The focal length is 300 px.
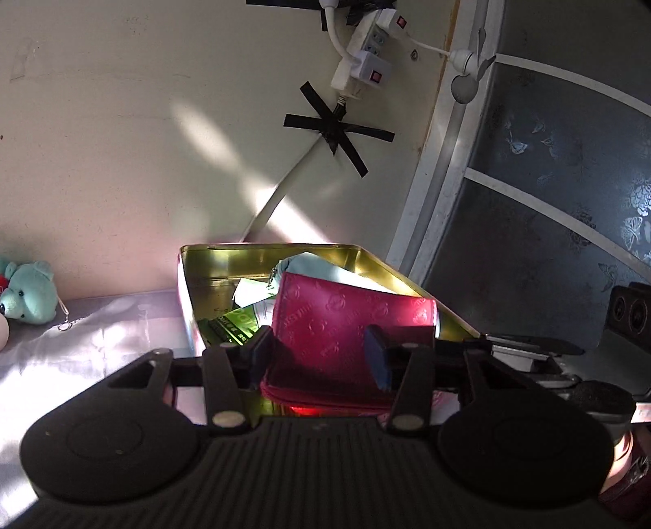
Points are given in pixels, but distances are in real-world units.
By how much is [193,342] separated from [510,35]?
2.578 feet

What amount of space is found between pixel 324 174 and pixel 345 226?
0.404 ft

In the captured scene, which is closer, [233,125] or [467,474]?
[467,474]

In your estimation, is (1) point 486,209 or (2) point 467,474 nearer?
(2) point 467,474

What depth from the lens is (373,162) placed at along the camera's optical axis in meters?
0.53

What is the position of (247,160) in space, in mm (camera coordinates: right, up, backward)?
(-94, 138, -389)

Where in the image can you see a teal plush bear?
(30,293)

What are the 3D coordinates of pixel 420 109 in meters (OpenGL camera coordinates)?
(0.209, 0.309, -0.535)

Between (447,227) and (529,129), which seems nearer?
(529,129)

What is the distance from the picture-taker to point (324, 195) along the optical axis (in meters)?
0.50

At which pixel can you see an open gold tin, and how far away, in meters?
[219,261], 0.424 meters

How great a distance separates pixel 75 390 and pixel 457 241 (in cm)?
69.5

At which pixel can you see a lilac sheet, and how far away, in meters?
(101, 326), 0.288 meters

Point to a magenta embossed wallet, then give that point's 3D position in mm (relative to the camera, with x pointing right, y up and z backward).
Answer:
[346, 318], at (14, -27, -143)

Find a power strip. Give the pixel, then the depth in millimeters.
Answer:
(366, 53), 326 millimeters

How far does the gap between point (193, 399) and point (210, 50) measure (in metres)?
0.38

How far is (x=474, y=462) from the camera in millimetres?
43

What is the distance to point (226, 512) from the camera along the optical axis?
0.116ft

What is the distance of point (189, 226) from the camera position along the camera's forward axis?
38.4 centimetres

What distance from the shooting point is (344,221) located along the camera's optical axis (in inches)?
21.95

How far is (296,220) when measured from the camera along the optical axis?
49.0 centimetres

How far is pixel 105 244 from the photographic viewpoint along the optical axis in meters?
0.32

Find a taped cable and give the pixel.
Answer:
[280,191]
